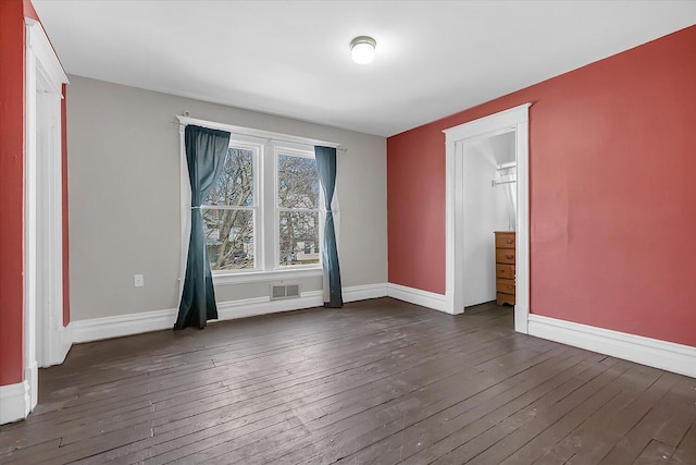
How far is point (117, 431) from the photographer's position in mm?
1804

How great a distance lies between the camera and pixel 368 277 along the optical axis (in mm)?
5090

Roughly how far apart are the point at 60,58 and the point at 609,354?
5241mm

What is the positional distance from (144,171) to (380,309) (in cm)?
317

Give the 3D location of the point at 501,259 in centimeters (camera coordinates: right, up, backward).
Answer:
(210, -37, -460)

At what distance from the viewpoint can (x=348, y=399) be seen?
214cm

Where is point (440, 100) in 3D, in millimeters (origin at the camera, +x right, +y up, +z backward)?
(1040, 1472, -3766)

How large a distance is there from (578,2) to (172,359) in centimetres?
389

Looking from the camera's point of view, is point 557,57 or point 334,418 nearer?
point 334,418

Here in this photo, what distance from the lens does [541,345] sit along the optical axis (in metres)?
3.08

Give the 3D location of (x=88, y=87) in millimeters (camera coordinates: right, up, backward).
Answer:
(-2463, 1373, -3197)

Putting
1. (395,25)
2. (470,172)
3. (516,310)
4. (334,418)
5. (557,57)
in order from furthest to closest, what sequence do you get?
1. (470,172)
2. (516,310)
3. (557,57)
4. (395,25)
5. (334,418)

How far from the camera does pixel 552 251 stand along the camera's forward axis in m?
3.23

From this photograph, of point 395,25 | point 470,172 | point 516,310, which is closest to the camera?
point 395,25

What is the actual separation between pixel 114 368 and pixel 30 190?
4.66 ft

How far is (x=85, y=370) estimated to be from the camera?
2555mm

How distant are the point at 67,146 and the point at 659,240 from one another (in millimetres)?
5063

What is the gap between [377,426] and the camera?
1845mm

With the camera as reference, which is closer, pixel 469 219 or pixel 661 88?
pixel 661 88

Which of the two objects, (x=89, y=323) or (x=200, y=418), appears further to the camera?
(x=89, y=323)

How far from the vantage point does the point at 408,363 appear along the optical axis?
270 centimetres

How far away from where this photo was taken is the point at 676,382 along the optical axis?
7.64 feet

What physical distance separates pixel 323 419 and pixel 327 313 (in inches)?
93.2
